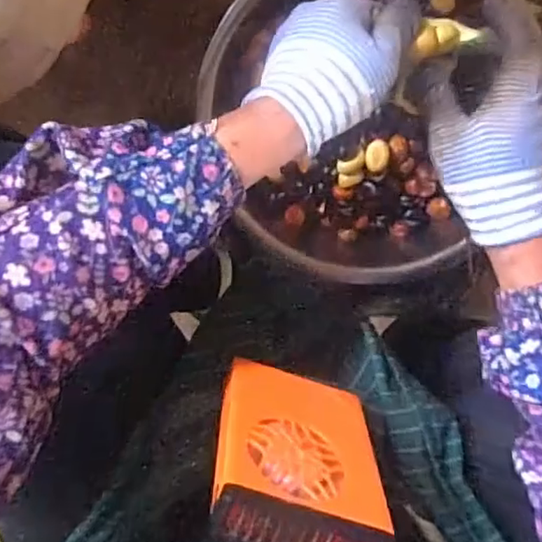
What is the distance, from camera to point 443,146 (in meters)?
0.355

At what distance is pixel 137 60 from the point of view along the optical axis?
1.962ft

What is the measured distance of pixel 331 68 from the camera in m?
0.301

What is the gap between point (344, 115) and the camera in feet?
1.001

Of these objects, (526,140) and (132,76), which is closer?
(526,140)

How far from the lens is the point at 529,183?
348 millimetres

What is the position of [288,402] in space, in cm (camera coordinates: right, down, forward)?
(0.9, 7.2, 36.5)

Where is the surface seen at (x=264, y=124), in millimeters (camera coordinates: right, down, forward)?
(-4, -82, 295)

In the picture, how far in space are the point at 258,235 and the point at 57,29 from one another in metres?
0.296

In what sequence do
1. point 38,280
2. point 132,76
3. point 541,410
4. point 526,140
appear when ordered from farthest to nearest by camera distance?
point 132,76
point 541,410
point 526,140
point 38,280

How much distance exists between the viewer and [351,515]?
0.308 meters

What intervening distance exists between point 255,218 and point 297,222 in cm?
5.6

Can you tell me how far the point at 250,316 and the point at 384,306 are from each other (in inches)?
5.72

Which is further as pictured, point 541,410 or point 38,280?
point 541,410

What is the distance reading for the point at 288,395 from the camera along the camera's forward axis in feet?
1.223

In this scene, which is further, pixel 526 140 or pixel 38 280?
pixel 526 140

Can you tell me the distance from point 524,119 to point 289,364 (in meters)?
0.372

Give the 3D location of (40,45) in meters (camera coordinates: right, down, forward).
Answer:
(-0.178, -0.174, 0.395)

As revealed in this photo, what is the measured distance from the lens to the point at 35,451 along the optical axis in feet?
0.915

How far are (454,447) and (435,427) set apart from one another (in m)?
0.017

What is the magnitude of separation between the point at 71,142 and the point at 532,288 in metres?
0.286

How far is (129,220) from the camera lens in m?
0.270

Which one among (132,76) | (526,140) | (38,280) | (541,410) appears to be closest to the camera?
(38,280)
